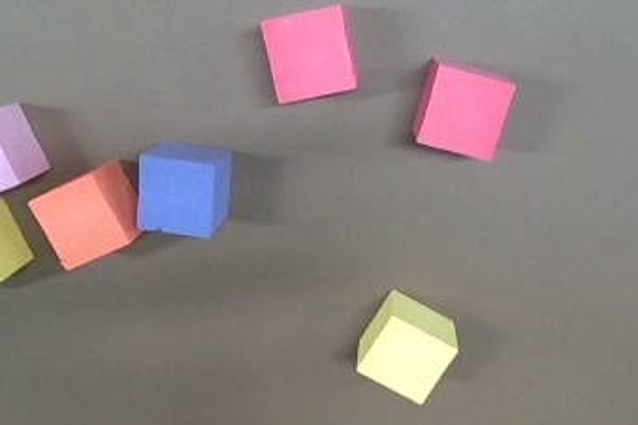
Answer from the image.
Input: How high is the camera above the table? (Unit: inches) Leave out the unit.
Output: 23.5
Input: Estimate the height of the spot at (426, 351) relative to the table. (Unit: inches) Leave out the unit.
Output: 2.3
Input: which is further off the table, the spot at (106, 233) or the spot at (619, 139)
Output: spot at (106, 233)
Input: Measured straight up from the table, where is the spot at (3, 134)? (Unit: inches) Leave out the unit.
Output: 1.9
